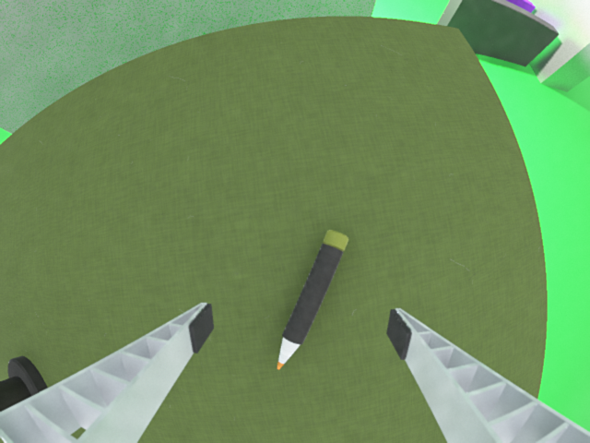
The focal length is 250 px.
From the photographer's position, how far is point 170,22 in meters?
0.352

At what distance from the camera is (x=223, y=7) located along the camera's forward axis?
0.356 m

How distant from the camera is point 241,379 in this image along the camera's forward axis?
0.154 meters

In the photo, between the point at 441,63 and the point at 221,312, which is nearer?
the point at 221,312

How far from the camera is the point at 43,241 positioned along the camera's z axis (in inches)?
6.59

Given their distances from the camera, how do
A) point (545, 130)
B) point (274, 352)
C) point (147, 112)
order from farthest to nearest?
point (545, 130), point (147, 112), point (274, 352)

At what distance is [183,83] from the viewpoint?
18.7 centimetres

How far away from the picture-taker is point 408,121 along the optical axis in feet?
0.594

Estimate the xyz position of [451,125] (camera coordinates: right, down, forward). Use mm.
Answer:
(137, -83, 181)

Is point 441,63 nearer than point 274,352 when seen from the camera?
No

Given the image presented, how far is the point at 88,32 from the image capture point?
283 mm

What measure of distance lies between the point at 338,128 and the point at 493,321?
20.8 centimetres

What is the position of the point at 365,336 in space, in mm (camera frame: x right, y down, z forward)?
(49, 80, 159)

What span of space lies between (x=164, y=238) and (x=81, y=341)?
0.140 m

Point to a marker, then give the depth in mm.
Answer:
(312, 293), 149 mm

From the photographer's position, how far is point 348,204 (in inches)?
6.75

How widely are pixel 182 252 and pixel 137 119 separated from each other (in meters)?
0.129

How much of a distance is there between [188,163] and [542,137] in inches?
65.58
